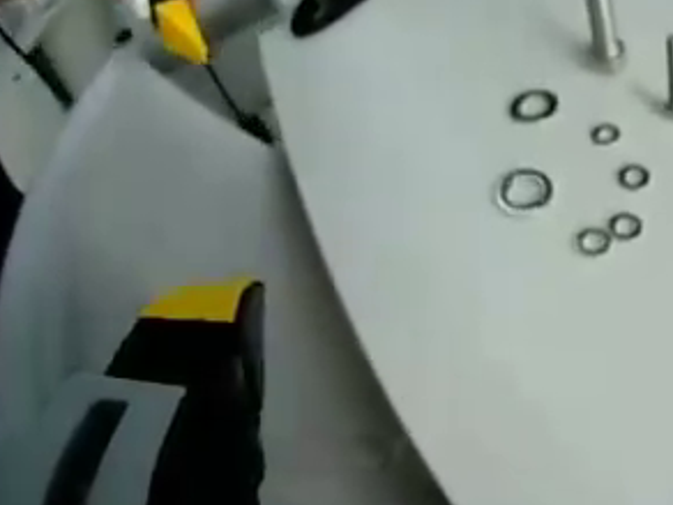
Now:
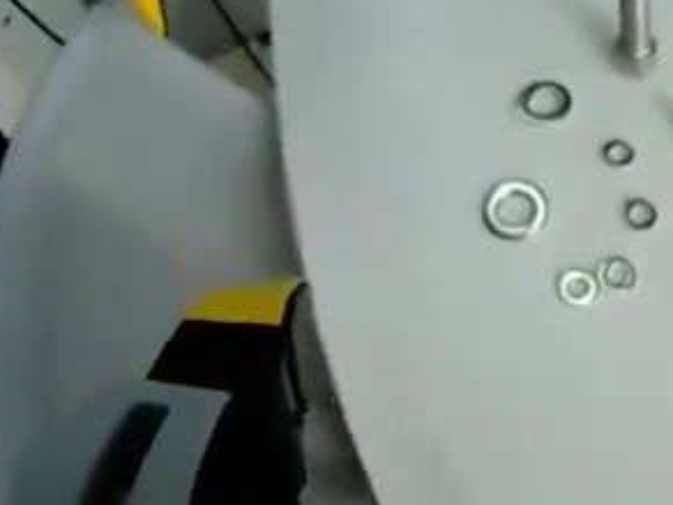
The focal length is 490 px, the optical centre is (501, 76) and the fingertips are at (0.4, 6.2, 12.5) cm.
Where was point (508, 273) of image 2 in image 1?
[524, 241]
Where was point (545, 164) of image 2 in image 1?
[542, 153]
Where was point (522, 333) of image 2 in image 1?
[545, 289]
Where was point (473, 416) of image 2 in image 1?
[513, 371]
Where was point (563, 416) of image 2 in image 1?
[597, 354]
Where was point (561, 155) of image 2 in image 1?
[555, 144]
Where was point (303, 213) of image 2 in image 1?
[326, 240]
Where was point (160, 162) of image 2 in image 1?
[183, 196]
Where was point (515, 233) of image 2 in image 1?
[525, 209]
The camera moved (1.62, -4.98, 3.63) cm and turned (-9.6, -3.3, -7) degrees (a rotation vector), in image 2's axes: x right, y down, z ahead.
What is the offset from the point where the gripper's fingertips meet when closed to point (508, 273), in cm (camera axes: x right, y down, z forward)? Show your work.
Same point in image 1: (524, 241)
Lens distortion: small
With the camera's turn undone = (524, 241) rotated by (9.6, 3.3, 7) degrees = (536, 157)
Parallax in y = 157 − 273 = -116 px
Pixels from centre = 157 − 76 = 81 px
Depth = (focal length × move down − pixels from centre × move ahead) / parallax = (490 × (-4.98) − 81 × 3.63) / (-116) = (-2440.2 − 294.03) / (-116) = -2734.23 / (-116) = 23.6 cm
Right of the camera ≈ 0.3 cm
Down from the camera ≈ 10.0 cm
From the fingertips = (right, down, depth) − fingertips = (0.3, 10.0, 23.6) − (0.4, 6.2, 12.5) = (-0.1, 3.8, 11.1) cm
Is that point where the fingertips would close? no
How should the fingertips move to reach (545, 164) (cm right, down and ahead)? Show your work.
Same point in image 1: (542, 153)
Lens distortion: small
With the camera's turn undone = (542, 153) rotated by (9.6, 3.3, 7) degrees = (565, 77)
Parallax in y = 77 − 164 = -87 px
Pixels from centre = 77 − 76 = 1 px
Depth = (focal length × move down − pixels from centre × move ahead) / parallax = (490 × (-4.98) − 1 × 3.63) / (-87) = (-2440.2 − 3.63) / (-87) = -2443.83 / (-87) = 28.1 cm
Right of the camera = (x − centre x) × depth / focal length = (545 − 501) × 28.1 / 490 = 2.5 cm
Down from the camera = (y − centre y) × depth / focal length = (164 − 76) × 28.1 / 490 = 5.0 cm
From the fingertips = (right, down, depth) − fingertips = (2.5, 5.0, 28.1) − (0.4, 6.2, 12.5) = (2.1, -1.2, 15.6) cm
Is that point where the fingertips would close? no
